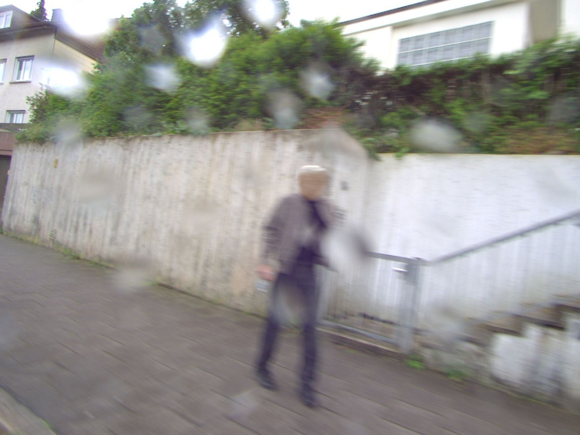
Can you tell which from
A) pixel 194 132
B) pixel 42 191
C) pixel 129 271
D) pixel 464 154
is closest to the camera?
pixel 464 154

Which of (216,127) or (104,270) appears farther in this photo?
(104,270)

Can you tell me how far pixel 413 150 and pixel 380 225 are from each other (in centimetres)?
132

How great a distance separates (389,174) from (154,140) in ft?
14.9

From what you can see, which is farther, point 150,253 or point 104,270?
point 104,270

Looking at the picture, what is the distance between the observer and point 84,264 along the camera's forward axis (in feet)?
25.8

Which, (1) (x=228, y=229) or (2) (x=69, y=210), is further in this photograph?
(2) (x=69, y=210)

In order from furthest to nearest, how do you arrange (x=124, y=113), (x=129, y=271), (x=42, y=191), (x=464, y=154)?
(x=42, y=191), (x=124, y=113), (x=129, y=271), (x=464, y=154)

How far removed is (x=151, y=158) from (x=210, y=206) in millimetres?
2008

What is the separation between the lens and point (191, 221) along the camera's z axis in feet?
20.8

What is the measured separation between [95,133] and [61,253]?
282cm

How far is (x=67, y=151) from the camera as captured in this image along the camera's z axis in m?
9.32

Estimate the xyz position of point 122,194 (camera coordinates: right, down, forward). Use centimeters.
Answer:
(-344, -44, 765)

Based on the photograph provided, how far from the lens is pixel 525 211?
181 inches

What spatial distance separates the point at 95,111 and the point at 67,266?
4582 mm

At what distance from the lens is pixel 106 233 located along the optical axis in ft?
25.8

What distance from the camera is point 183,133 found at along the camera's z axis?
6.73m

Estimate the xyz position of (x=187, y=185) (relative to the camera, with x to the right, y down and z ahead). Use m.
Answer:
(-1.81, -0.55, 6.48)

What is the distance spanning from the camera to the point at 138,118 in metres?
8.22

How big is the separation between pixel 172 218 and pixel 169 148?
4.34 ft

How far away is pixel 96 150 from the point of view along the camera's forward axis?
853cm

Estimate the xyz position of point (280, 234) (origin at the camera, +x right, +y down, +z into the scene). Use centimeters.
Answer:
(-8, 14, 304)

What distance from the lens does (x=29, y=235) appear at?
10015mm
